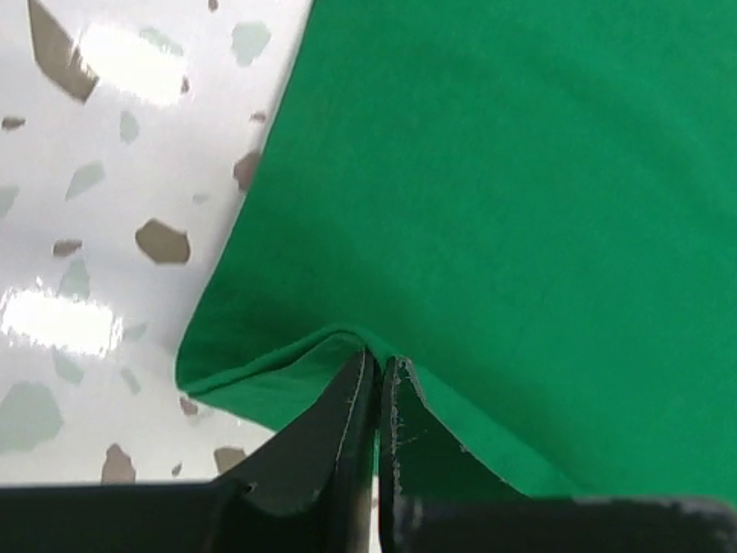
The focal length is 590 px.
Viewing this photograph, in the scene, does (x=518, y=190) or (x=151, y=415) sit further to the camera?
(x=518, y=190)

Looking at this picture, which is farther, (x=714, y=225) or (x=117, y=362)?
(x=714, y=225)

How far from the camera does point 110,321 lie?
214 millimetres

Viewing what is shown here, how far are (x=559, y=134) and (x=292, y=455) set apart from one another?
0.675 ft

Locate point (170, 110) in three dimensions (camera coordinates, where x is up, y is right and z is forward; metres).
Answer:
(0.056, -0.067, 0.205)

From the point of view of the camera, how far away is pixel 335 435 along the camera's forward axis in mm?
93

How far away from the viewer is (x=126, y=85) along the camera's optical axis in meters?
0.200

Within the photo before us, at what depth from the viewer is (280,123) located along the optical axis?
215mm

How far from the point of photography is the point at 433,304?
0.246 m

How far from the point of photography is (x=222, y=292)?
221 mm

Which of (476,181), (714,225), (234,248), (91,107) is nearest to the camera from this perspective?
(91,107)

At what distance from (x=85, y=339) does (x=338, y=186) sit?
10.4 centimetres

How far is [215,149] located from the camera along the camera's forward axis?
0.211 m

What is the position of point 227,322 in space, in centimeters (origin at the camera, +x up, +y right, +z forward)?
(-1.7, -5.2, 22.4)

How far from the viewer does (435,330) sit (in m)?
0.249

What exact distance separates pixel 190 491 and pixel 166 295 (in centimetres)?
19.3

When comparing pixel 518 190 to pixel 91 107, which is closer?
pixel 91 107

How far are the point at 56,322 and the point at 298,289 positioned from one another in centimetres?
8.3

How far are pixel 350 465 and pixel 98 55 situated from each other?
0.171 m

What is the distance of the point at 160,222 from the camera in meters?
0.211

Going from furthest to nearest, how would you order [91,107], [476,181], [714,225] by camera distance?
[714,225] → [476,181] → [91,107]

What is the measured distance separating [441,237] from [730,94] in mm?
162

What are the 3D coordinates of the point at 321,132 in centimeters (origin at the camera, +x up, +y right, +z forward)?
(5.3, -1.7, 22.0)
